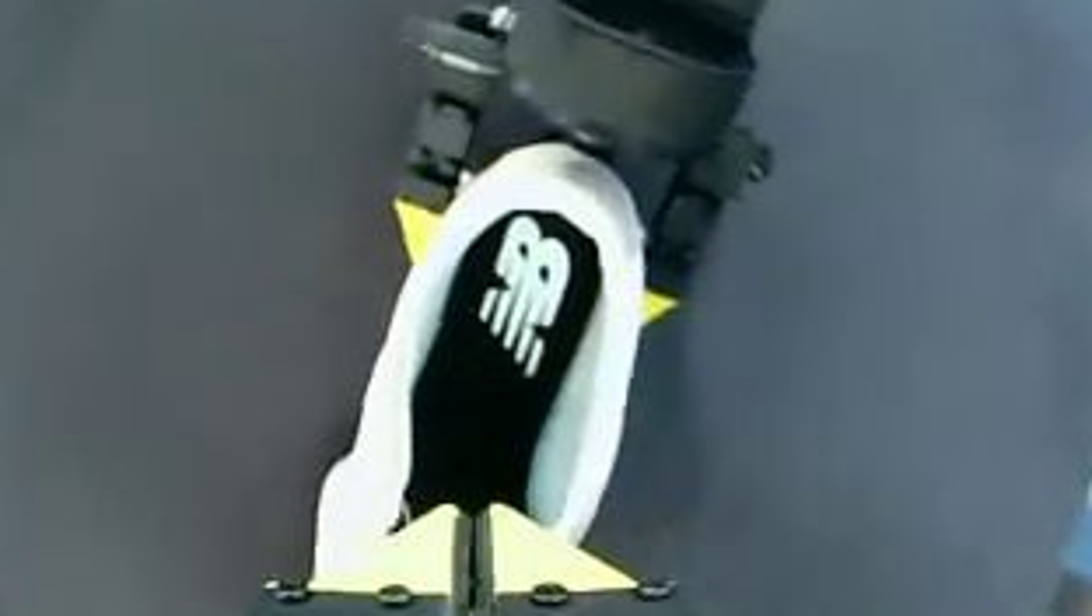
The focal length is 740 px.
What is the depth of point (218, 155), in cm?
34.8
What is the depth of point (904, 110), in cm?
34.6
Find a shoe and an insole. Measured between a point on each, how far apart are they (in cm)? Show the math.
Shoe: pixel (509, 348), depth ~ 29.9 cm
Insole: pixel (526, 281), depth ~ 30.0 cm
Difference across the image ~ 2.8 cm
Depth difference = 30.0 - 29.9 = 0.1 cm
Straight-line distance = sqrt(difference across the image**2 + depth difference**2) = sqrt(2.8**2 + 0.1**2) = 2.8 cm
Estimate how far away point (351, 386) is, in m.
0.338
